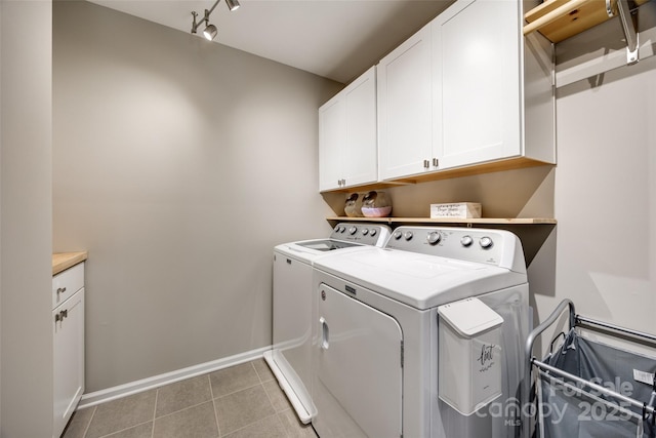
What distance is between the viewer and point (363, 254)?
1.55 metres

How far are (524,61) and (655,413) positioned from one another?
1.25 m

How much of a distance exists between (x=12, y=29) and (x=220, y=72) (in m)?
1.31

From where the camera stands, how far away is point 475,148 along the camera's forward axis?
129 centimetres

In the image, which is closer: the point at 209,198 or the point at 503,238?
the point at 503,238

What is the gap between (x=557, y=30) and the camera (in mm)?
1183

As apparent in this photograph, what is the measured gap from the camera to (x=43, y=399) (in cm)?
107

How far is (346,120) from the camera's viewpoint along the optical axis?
217 cm

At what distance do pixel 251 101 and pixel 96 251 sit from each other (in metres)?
1.59

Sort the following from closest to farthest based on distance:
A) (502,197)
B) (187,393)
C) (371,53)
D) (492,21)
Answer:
(492,21) → (502,197) → (187,393) → (371,53)

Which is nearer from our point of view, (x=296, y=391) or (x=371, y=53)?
(x=296, y=391)

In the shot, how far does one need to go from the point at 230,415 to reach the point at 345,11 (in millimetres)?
2702

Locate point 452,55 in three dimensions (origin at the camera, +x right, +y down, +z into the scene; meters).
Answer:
(0.64, -0.84, 1.36)

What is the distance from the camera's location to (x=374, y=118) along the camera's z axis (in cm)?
190

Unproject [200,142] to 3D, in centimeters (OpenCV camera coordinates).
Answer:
(-99, -60, 206)

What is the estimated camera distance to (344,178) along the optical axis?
221 cm

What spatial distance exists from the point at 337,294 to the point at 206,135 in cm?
164

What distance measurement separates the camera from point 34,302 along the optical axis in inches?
39.6

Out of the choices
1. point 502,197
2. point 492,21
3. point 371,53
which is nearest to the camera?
point 492,21

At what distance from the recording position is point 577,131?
1215 mm

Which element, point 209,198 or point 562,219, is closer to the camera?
point 562,219

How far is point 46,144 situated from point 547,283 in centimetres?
234

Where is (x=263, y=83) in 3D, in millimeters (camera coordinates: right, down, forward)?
(-561, -1184, 2320)
